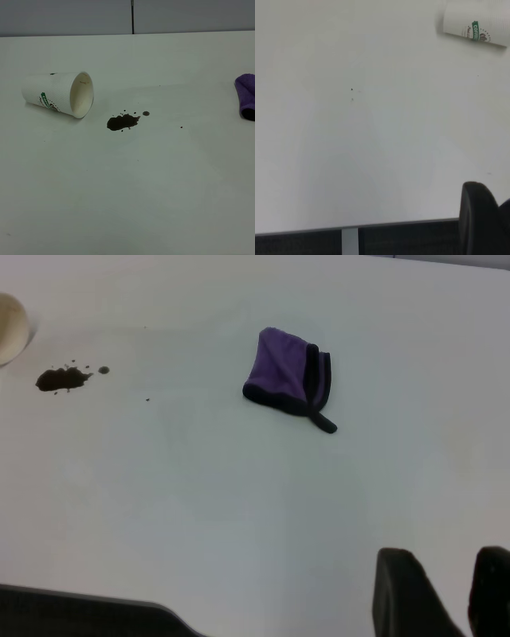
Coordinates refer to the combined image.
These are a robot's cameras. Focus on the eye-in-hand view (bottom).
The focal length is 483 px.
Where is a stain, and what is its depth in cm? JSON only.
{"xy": [60, 378], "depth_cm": 61.3}
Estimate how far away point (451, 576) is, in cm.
48.6
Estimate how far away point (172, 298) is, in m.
0.696
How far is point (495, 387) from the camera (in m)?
0.617
